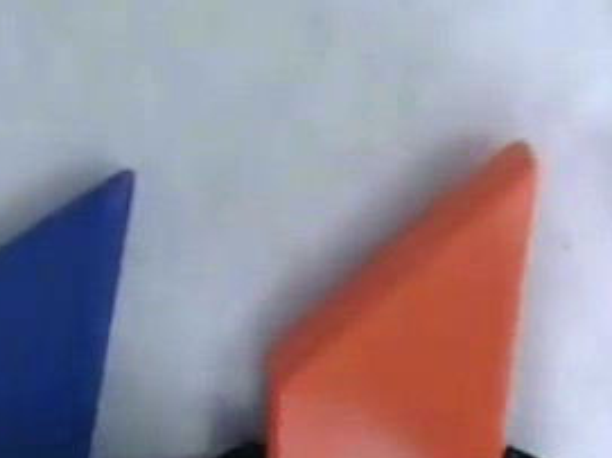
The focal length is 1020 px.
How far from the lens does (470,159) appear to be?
0.394 ft

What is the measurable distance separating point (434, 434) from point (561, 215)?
3.1cm

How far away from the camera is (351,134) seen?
11.8 cm

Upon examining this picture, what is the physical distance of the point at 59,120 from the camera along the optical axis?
11.4 centimetres

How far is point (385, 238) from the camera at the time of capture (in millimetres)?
123

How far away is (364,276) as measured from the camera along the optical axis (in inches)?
4.80

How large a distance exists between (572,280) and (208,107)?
0.164ft

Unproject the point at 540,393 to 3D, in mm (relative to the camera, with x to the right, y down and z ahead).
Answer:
(31, 22, 134)

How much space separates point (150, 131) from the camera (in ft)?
0.38

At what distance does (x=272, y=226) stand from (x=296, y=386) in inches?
0.76

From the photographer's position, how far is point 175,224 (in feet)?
0.40

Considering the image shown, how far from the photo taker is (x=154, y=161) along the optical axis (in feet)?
0.39

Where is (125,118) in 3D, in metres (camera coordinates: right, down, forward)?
(-0.020, -0.012, 0.115)

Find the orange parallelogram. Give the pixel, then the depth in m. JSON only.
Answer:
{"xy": [385, 450], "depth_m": 0.127}

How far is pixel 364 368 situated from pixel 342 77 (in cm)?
3.4
